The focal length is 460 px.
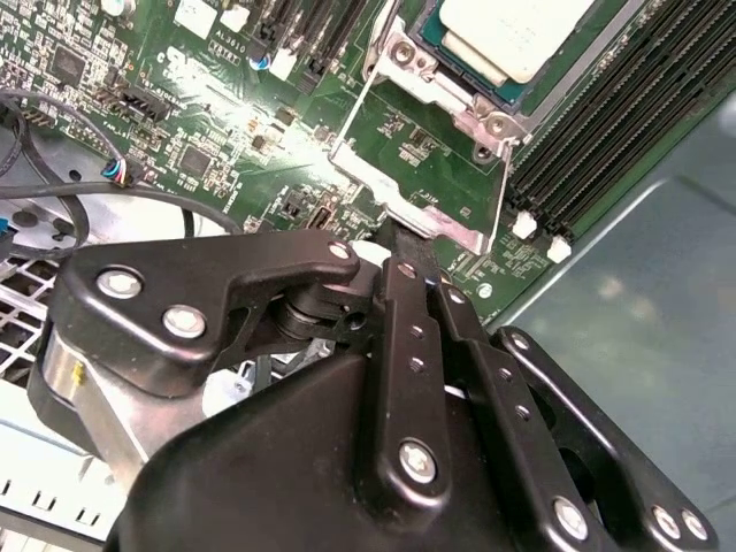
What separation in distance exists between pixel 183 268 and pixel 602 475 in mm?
93

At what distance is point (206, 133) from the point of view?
0.630 ft

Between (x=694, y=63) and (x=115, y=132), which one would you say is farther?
(x=115, y=132)

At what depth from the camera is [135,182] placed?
7.98 inches

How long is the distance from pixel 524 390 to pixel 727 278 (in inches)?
3.87

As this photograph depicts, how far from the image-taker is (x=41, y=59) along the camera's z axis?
0.587 feet

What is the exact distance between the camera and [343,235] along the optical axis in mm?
215

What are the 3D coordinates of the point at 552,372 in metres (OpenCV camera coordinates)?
(0.047, 0.025, 0.114)

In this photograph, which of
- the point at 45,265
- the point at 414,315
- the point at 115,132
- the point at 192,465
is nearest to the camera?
the point at 192,465

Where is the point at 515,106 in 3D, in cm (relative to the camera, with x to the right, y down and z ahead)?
(5.8, -6.5, 17.6)

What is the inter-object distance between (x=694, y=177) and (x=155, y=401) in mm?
197

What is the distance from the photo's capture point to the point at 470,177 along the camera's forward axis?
198 millimetres

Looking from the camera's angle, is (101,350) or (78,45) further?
(78,45)

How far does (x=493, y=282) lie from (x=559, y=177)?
0.06 metres

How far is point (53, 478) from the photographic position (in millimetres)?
185

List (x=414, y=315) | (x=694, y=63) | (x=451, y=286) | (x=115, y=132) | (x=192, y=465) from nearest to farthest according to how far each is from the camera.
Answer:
(x=192, y=465)
(x=414, y=315)
(x=451, y=286)
(x=694, y=63)
(x=115, y=132)

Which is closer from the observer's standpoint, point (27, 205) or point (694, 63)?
point (694, 63)

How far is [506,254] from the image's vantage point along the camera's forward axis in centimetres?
21.6

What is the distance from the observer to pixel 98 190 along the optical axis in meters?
0.19

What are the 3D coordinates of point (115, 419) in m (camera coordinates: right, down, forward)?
(-0.036, 0.021, 0.065)

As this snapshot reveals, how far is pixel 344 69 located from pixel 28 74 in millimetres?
128

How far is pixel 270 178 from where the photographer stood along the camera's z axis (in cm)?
20.1

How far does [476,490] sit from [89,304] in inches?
2.55
